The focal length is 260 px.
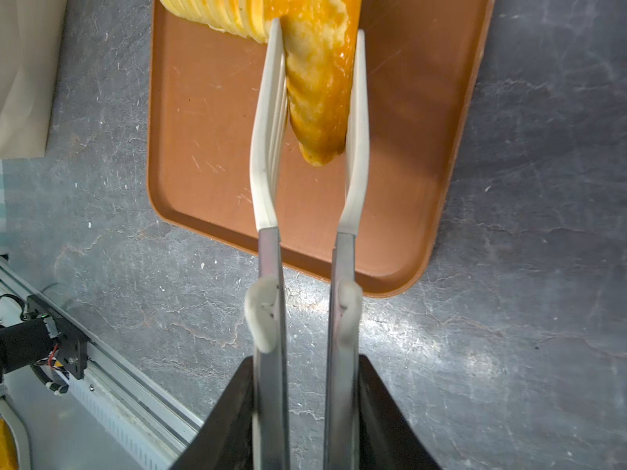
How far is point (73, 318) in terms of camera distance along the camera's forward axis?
0.412 m

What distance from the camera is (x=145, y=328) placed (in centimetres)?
31.8

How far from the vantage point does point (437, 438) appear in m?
0.177

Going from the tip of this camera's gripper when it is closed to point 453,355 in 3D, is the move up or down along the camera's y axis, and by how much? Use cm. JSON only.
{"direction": "down", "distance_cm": 2.2}

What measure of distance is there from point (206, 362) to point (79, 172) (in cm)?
30.6

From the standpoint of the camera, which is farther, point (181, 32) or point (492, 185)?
point (181, 32)

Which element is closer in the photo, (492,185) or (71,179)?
(492,185)

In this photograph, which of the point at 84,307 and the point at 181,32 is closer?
the point at 181,32

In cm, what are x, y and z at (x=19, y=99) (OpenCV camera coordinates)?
(-37.0, -15.9, 31.4)

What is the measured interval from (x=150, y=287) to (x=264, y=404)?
11.50 inches

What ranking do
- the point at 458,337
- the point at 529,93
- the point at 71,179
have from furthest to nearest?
the point at 71,179 → the point at 458,337 → the point at 529,93

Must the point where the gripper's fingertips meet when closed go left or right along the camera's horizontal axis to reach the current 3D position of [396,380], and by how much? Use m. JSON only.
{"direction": "right", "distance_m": 0.060}

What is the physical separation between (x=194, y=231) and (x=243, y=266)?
5.5 cm

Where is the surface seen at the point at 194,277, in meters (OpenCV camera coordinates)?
(-0.121, 0.040, 0.267)

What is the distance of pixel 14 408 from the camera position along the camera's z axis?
58.9 cm

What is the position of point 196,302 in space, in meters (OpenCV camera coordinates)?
(-0.120, 0.064, 0.270)

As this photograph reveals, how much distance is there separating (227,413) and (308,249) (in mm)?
136

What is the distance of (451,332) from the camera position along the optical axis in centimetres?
16.6

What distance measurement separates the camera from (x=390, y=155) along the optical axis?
0.536 ft

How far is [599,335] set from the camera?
5.35 inches

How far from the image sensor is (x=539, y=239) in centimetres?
14.1

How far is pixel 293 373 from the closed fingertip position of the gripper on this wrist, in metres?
0.142

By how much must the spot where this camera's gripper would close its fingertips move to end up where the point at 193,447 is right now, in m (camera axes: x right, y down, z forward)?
(-0.024, -0.002, -0.035)

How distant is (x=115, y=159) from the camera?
1.016 ft

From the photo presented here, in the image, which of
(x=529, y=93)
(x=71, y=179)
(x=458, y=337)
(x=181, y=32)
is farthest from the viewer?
(x=71, y=179)

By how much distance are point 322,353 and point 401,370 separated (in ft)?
0.193

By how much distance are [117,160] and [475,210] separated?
0.371 metres
